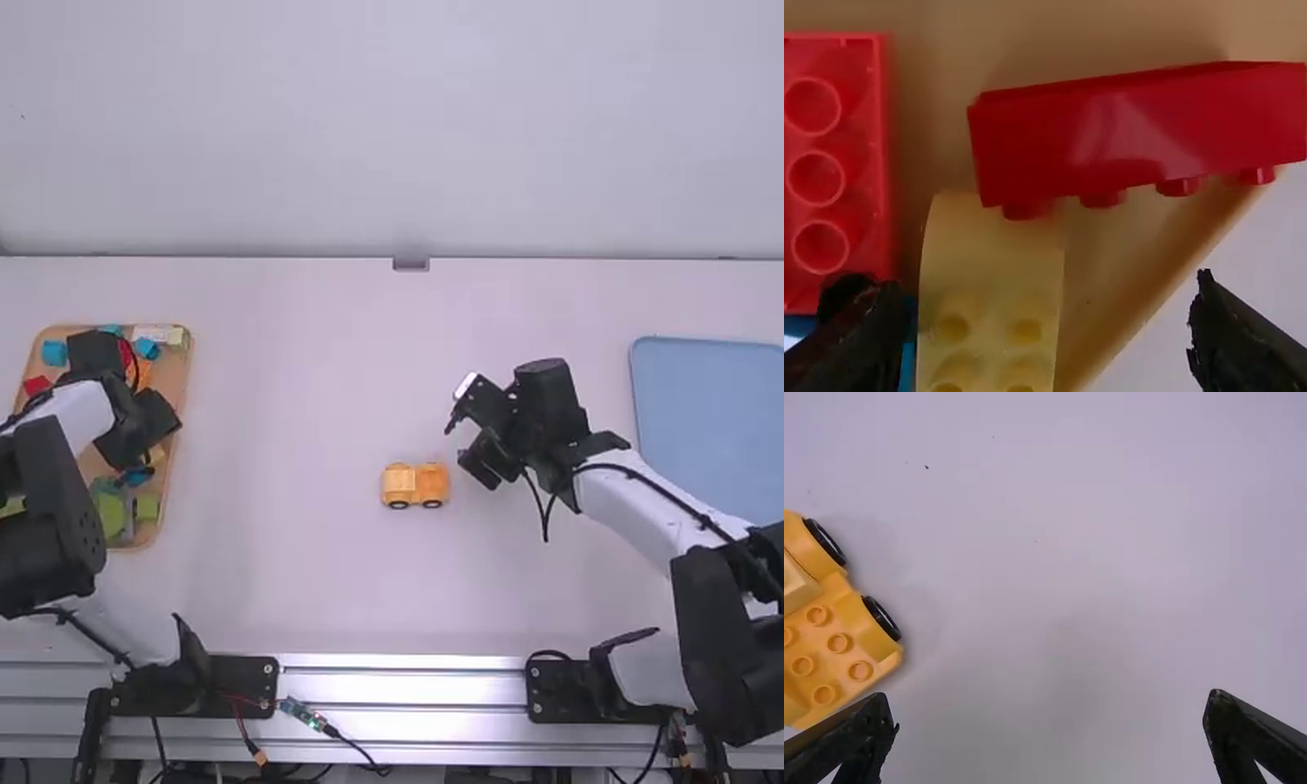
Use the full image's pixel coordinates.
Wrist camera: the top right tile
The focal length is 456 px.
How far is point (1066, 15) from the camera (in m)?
0.11
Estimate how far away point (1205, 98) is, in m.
0.09
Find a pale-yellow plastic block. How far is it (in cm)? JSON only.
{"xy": [991, 283], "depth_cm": 9.9}
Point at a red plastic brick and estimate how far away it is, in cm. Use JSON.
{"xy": [1143, 128], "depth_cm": 8.8}
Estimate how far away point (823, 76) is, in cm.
10.0
